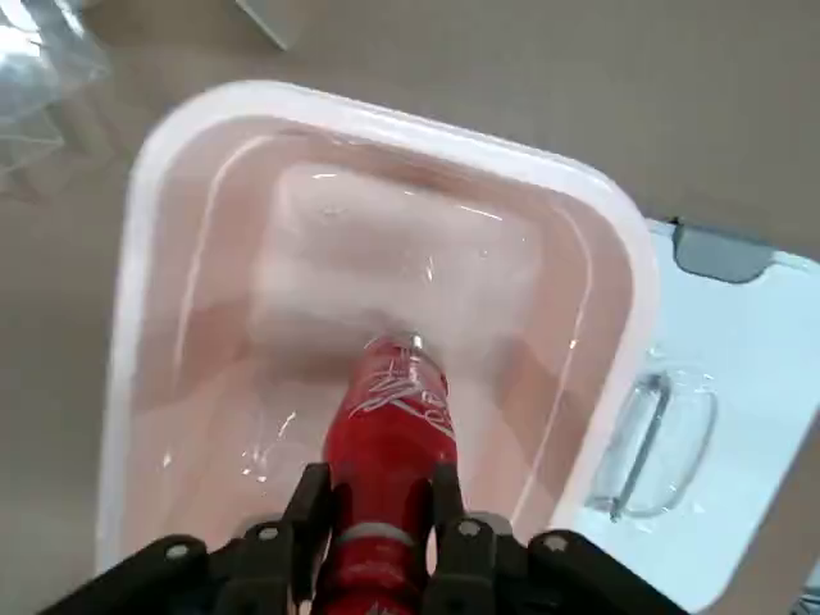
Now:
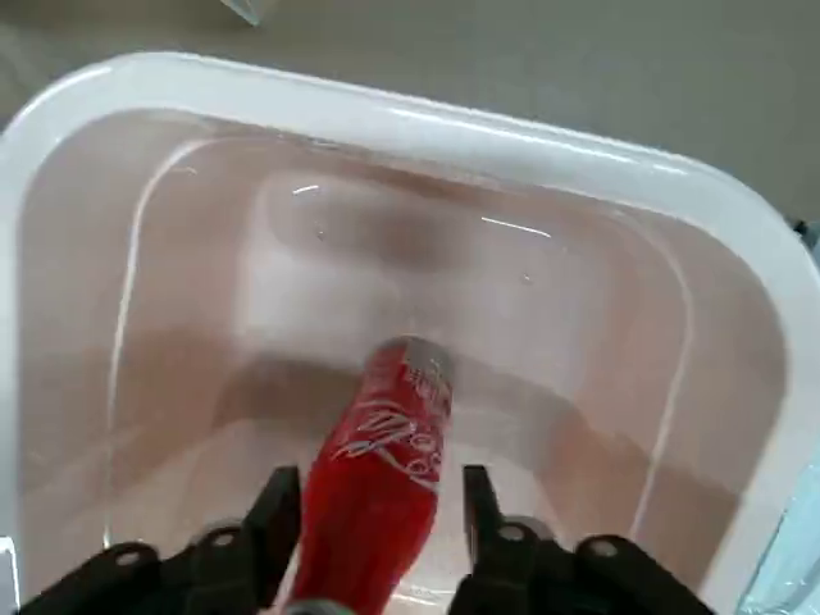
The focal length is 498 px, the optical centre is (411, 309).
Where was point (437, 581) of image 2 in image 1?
hidden
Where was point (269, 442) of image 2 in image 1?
[278, 382]
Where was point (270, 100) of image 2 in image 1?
[337, 119]
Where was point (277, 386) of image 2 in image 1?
[287, 335]
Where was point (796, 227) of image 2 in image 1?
[672, 220]
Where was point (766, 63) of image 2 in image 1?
[653, 102]
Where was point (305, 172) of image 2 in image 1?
[320, 161]
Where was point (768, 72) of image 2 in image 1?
[654, 108]
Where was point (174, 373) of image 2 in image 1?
[215, 316]
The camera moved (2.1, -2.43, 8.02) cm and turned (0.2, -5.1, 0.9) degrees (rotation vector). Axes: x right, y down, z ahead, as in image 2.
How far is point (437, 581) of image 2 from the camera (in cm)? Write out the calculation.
Same point in image 1: hidden, so can't triangulate
Depth ≈ 32.0 cm
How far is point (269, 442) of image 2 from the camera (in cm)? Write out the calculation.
Same point in image 1: (278, 382)
Lens distortion: small
With the camera's turn undone = (278, 382) rotated by (-0.2, 5.1, -0.9) degrees = (326, 384)
Parallax in y = 384 - 442 = -58 px
Pixels from centre = 384 - 309 = 75 px
Depth = (focal length · move down - pixels from centre · move ahead) / parallax = (498 · (-2.43) - 75 · 8.02) / (-58) = (-1210.14 - 601.5) / (-58) = -1811.64 / (-58) = 31.2 cm
